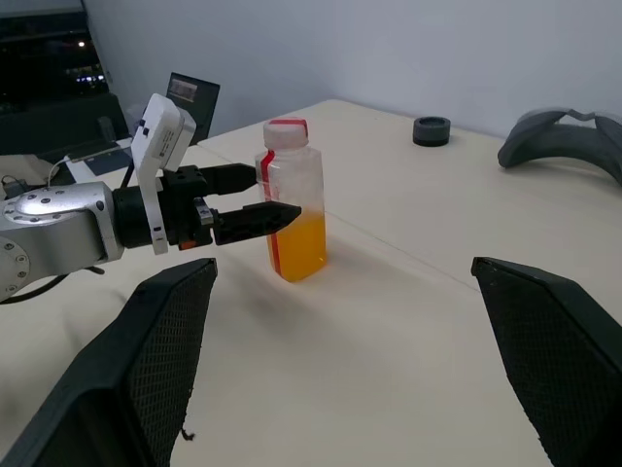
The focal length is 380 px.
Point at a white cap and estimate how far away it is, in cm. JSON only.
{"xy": [284, 133], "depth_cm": 31.7}
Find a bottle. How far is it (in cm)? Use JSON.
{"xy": [290, 177], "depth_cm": 33.2}
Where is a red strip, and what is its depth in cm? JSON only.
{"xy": [270, 155], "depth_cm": 32.9}
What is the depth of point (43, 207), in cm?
25.9
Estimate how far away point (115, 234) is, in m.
0.282
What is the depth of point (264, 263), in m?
0.421
